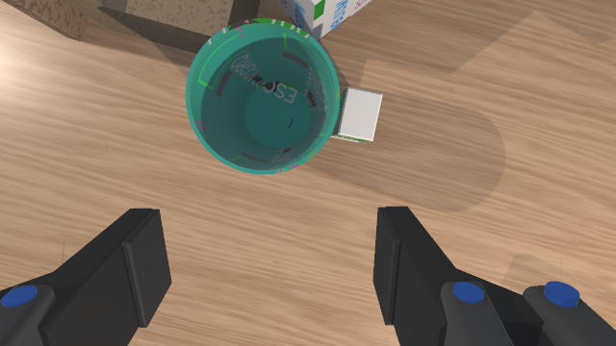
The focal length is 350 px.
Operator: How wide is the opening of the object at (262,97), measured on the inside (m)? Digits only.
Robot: 0.058
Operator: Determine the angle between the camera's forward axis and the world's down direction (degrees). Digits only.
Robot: 5
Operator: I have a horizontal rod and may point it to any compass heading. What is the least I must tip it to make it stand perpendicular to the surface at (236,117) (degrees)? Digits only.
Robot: 10
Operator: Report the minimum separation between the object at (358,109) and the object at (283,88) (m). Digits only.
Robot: 0.005
